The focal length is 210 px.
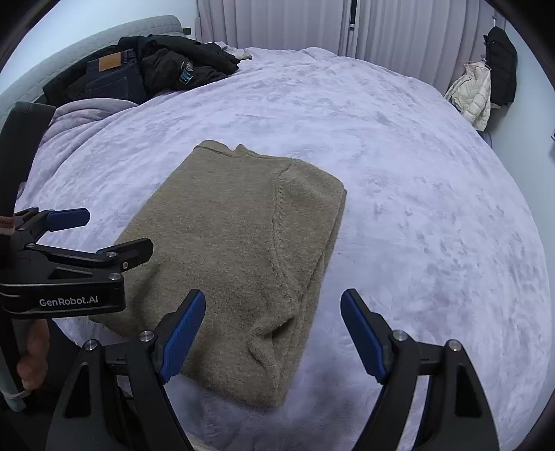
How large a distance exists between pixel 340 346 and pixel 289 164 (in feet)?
0.69

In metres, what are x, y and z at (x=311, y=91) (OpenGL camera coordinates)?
(0.115, 0.422, -0.506)

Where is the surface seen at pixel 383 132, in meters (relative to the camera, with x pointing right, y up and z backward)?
(0.236, 0.223, -0.368)

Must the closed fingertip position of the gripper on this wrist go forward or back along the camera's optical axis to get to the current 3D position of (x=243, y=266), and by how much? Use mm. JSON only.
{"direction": "forward", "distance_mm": 34}

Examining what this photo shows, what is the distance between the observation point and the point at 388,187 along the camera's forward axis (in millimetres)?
276

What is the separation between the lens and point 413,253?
0.21m

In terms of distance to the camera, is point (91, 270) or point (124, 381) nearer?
point (91, 270)

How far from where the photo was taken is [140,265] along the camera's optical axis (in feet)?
0.54

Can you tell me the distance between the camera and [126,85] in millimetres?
488

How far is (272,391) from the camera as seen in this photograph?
0.11 m

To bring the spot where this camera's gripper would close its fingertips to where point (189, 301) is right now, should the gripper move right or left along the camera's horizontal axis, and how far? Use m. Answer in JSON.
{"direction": "left", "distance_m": 0.043}

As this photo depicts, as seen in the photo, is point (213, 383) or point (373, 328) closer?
point (373, 328)

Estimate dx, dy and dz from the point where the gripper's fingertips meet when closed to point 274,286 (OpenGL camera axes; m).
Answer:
(0.001, 0.002, -0.019)

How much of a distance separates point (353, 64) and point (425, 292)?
1.24 metres

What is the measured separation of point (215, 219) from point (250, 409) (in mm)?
175

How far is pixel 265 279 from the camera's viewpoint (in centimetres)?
15.4

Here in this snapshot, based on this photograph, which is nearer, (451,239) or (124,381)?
(124,381)

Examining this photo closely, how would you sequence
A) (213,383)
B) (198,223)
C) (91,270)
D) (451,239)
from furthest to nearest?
(451,239)
(198,223)
(213,383)
(91,270)

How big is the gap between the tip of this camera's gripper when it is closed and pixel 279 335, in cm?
3.6

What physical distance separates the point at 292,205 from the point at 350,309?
12.2 cm

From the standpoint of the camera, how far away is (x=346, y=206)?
25.3 cm

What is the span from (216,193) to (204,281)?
0.11 meters

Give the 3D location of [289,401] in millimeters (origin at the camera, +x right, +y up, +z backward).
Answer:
(14, -133, -135)

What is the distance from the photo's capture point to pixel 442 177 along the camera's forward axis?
0.978 feet

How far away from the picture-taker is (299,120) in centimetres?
39.7

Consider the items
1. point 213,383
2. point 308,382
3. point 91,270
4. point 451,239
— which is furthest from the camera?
point 451,239

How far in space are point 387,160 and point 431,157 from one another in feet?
0.44
